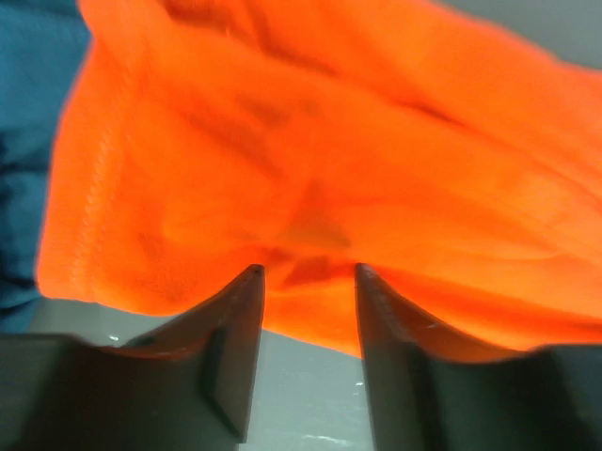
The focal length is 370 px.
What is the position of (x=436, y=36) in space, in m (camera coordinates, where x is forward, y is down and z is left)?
(0.145, -0.076, -0.052)

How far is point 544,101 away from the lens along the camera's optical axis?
153 mm

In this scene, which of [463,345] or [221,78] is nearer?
[463,345]

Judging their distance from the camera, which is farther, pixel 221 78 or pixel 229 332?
pixel 221 78

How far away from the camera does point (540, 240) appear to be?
16.7 centimetres

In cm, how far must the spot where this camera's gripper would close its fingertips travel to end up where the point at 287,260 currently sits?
2.2

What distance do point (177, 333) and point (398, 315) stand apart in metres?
0.053

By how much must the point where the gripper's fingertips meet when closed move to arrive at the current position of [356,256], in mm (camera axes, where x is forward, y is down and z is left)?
(21, -5, -22)

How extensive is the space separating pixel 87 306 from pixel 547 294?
224 millimetres

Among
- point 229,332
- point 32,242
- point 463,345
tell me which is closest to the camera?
point 463,345

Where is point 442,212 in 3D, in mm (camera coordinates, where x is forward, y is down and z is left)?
(164, -6, -61)

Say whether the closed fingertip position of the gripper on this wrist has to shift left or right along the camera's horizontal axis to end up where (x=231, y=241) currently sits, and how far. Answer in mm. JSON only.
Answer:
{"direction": "left", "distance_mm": 34}

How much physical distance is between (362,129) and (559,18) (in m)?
0.093

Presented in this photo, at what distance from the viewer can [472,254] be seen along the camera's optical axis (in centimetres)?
17.0

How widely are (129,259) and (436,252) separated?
5.32 inches

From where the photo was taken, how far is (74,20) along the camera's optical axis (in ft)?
0.399

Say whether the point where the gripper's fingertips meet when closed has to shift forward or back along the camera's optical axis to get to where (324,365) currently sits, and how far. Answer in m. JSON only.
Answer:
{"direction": "forward", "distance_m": 0.045}

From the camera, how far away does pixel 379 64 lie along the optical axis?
0.145 meters

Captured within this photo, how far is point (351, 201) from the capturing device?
0.530ft

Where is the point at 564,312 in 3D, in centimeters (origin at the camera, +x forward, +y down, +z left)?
(17.7, 4.2, -12.7)

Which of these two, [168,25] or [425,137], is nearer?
[168,25]

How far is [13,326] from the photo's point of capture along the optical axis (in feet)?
0.529

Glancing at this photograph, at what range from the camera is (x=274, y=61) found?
0.460ft

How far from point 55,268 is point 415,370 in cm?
14.0

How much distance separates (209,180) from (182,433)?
103mm

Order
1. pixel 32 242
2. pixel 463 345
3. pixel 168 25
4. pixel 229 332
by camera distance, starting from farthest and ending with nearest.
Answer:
1. pixel 32 242
2. pixel 168 25
3. pixel 229 332
4. pixel 463 345

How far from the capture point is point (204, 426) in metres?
0.072
